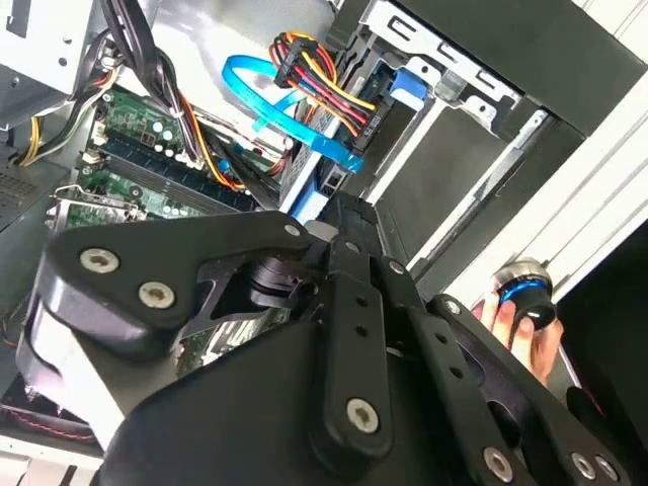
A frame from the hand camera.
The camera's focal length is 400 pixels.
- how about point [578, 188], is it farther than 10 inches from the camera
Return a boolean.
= true
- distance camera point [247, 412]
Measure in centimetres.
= 6.2
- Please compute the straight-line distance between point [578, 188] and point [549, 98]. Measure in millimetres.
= 280
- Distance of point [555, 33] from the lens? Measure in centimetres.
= 16.5
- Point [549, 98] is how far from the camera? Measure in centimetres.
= 17.9
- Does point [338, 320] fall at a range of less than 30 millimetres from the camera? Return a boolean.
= false
